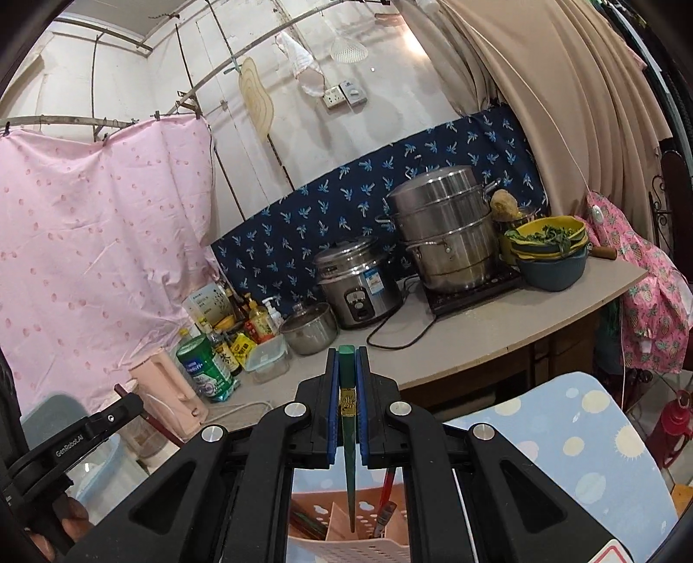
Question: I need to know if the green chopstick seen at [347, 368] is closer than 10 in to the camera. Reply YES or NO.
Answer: YES

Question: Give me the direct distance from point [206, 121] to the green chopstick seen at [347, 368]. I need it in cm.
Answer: The estimated distance from the green chopstick seen at [347, 368] to point [206, 121] is 143.7 cm.

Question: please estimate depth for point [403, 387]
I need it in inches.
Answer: From where the picture was taken, point [403, 387] is about 21.0 in away.

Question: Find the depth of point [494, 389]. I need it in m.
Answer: Point [494, 389] appears at a camera distance of 0.643 m.

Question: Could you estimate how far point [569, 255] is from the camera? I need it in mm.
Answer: Point [569, 255] has a depth from the camera of 466 mm.

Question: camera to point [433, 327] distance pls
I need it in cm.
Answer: Looking through the camera, point [433, 327] is about 68.9 cm away.

